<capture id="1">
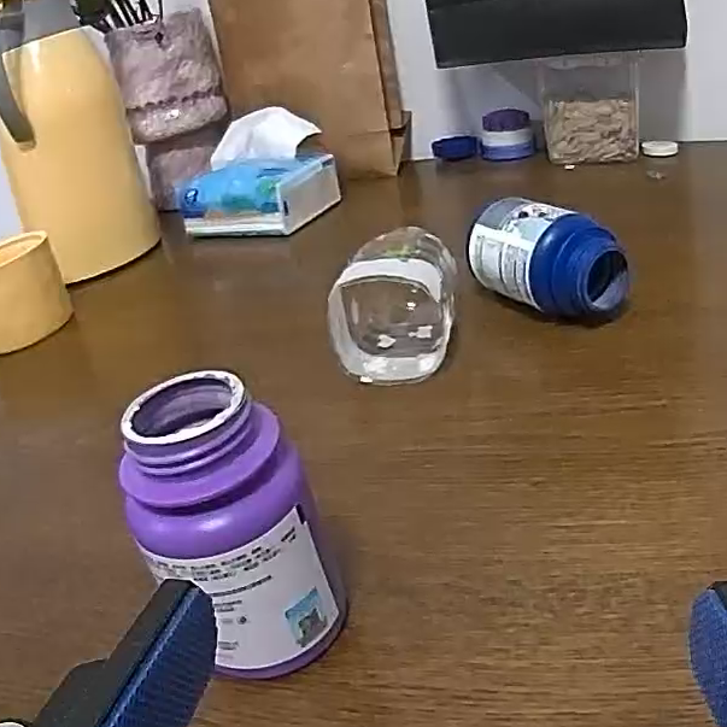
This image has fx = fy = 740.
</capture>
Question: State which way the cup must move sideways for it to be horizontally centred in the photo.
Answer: Right

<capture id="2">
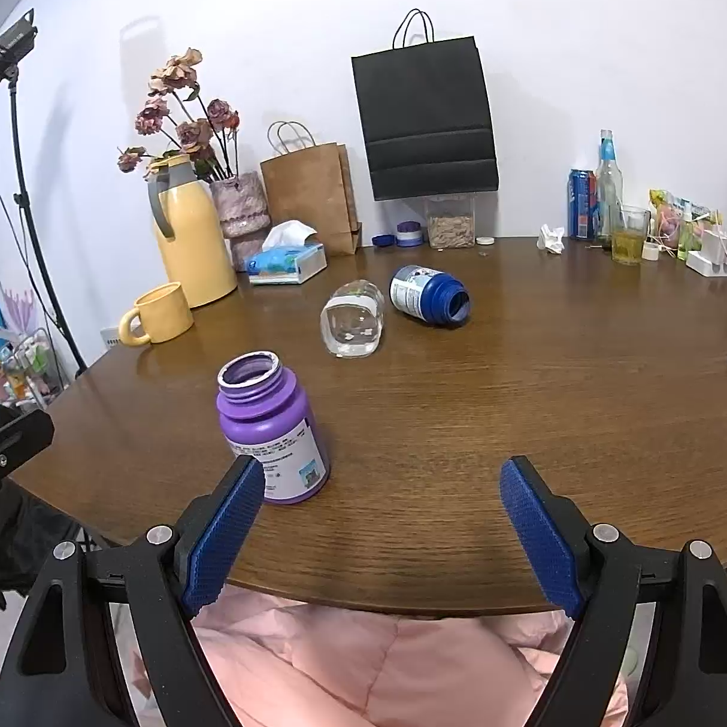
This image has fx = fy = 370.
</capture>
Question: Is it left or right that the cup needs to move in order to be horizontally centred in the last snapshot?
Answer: Right

